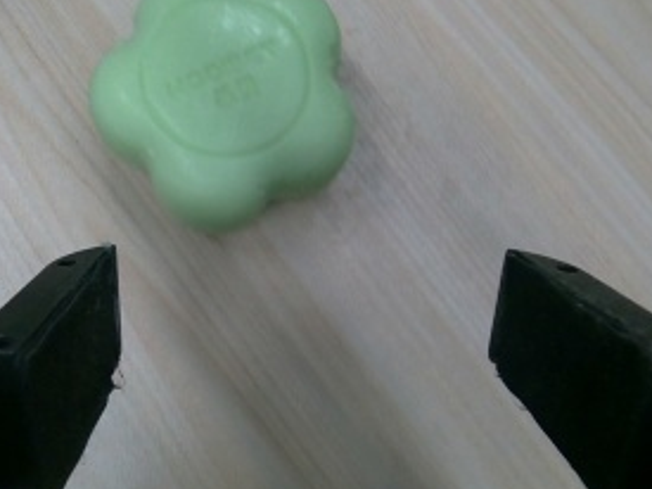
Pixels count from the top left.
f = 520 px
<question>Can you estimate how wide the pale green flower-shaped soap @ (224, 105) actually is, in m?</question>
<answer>0.061 meters</answer>
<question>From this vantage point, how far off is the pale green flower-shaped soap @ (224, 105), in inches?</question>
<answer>4.6 inches</answer>
